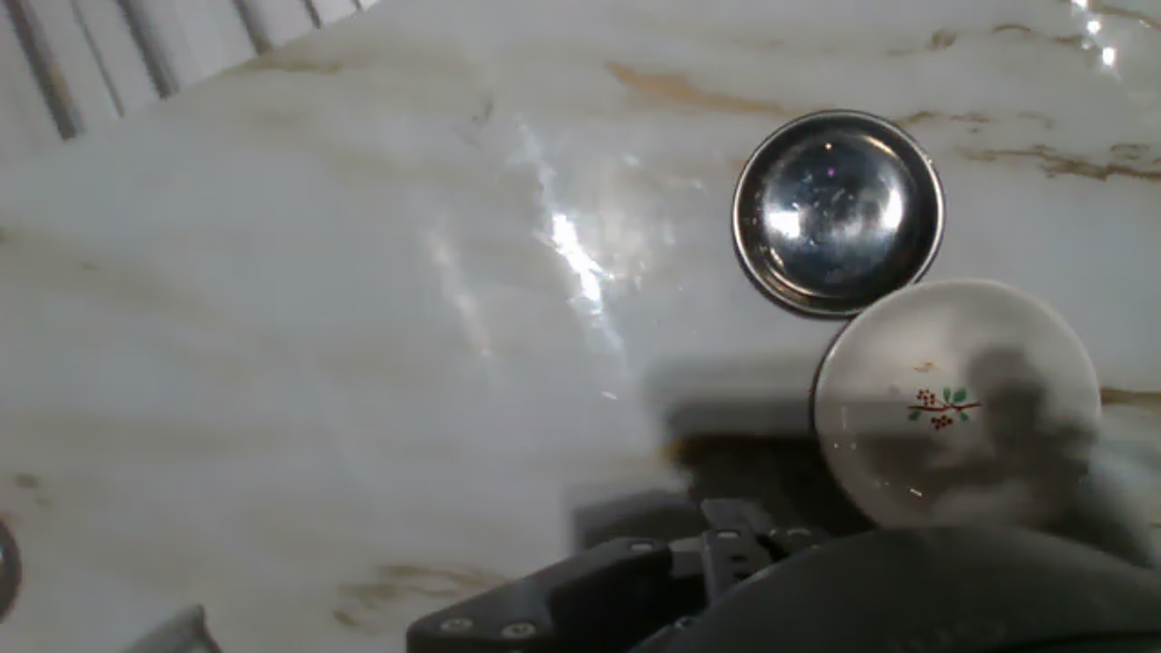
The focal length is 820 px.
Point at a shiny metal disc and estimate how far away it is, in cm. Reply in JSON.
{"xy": [840, 193], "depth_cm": 31.8}
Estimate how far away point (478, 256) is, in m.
0.330
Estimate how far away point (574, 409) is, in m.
0.328
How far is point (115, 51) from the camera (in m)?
0.336
